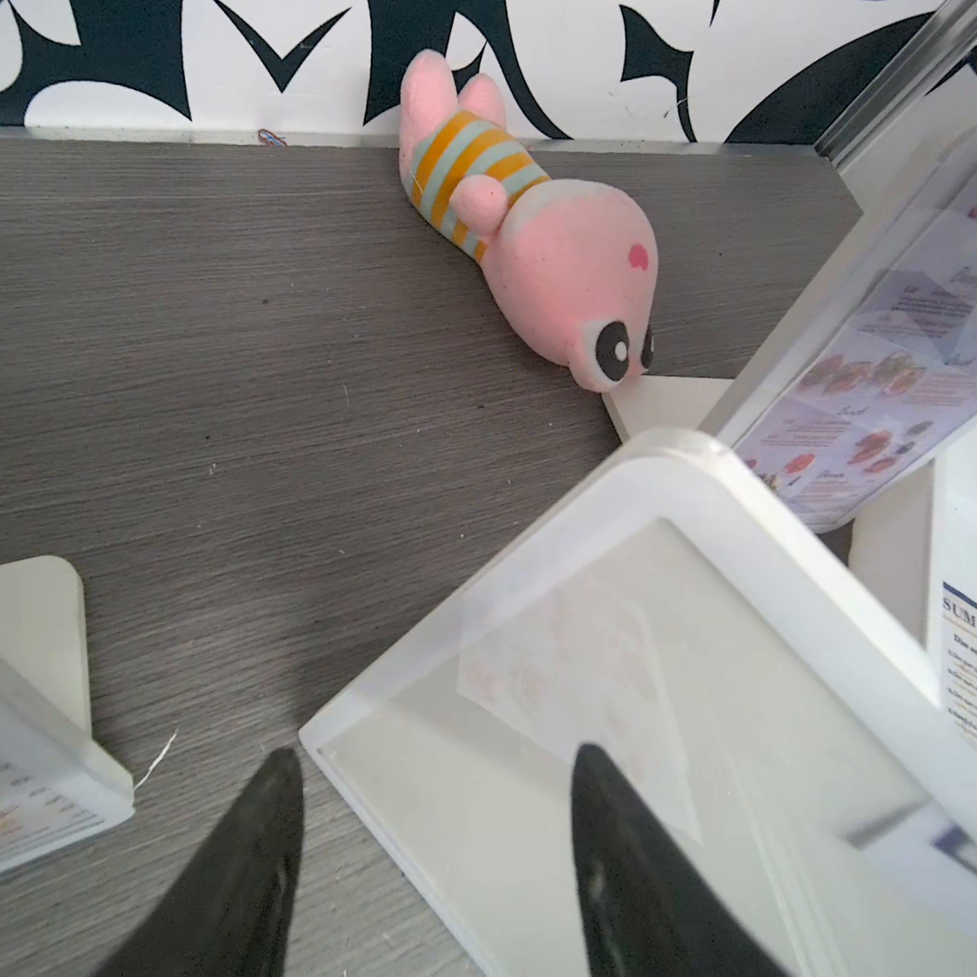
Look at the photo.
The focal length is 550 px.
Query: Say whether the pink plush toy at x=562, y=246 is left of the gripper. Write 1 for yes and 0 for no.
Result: 0
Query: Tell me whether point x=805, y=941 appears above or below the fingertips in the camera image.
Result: below
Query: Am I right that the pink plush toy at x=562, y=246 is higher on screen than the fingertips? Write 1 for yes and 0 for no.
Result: 1
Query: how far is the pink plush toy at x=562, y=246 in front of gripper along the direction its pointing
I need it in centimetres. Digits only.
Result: 24.8
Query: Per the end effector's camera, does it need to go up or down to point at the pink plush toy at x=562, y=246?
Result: up
